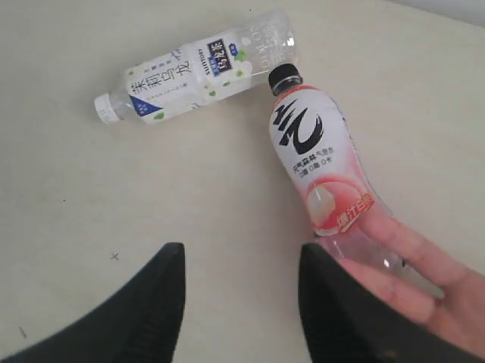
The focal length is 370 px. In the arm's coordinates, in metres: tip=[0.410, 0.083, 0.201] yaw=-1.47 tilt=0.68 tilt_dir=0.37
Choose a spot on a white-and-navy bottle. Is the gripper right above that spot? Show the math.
White-and-navy bottle: at (197, 64)
Going straight down, the gripper lands at: (290, 278)
Offset right in the picture ≈ -0.081 m
Offset up in the picture ≈ 0.197 m
Picture right, in the arm's axes = (cos(yaw), sin(yaw)) = (cos(-1.47), sin(-1.47)) = (0.101, -0.995)
Picture up, in the arm's axes = (-sin(yaw), cos(yaw)) = (0.995, 0.101)
Move = offset right × picture right + offset up × picture up = -0.081 × (0.101, -0.995) + 0.197 × (0.995, 0.101) = (0.188, 0.100) m
Goal = tip + move = (0.410, 0.083) + (0.188, 0.100) = (0.598, 0.183) m
Length of the move = √(0.188² + 0.100²) = 0.213 m
Lined up (within 0.02 m)? 0.213 ≥ 0.02, so no
